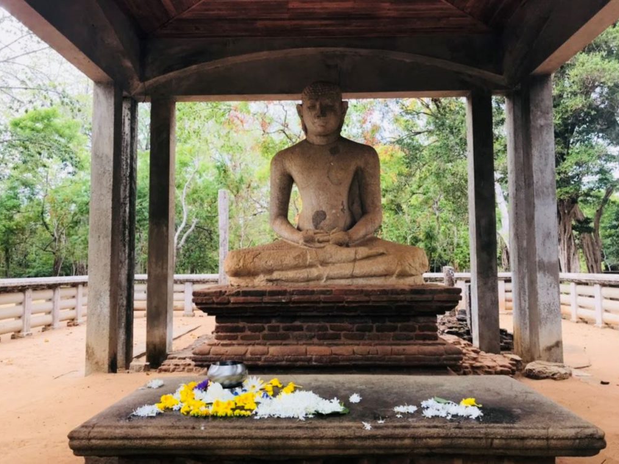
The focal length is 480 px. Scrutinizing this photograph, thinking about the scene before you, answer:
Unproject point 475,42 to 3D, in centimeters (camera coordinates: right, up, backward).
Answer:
(220, 251, -631)

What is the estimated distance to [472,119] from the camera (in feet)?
21.3

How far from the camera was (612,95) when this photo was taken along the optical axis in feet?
40.9

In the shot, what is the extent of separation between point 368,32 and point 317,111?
1.73 m

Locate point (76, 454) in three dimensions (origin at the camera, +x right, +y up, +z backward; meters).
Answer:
(-1.13, -1.08, -2.32)

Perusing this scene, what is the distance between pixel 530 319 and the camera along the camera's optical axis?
20.0 ft

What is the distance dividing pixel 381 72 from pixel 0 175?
1424 centimetres

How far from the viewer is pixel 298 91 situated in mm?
6547

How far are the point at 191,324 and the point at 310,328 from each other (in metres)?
7.06

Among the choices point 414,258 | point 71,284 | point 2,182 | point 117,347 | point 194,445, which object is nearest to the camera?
point 194,445

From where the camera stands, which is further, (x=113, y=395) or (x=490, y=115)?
(x=490, y=115)

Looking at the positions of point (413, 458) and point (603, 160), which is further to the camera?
point (603, 160)

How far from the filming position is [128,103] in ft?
21.2

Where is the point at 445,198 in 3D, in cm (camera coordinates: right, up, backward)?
(387, 95, -1356)

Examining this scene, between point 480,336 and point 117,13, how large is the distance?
6.03 m

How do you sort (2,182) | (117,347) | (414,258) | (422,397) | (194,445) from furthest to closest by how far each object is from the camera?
(2,182)
(117,347)
(414,258)
(422,397)
(194,445)

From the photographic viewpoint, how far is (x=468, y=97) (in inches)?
258

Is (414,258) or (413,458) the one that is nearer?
(413,458)

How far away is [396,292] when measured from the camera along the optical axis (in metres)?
4.26

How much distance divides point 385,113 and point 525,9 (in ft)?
34.6

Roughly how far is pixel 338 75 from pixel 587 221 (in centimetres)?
1201

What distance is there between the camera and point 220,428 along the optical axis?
2244 mm

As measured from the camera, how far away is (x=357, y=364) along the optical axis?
4.16 meters
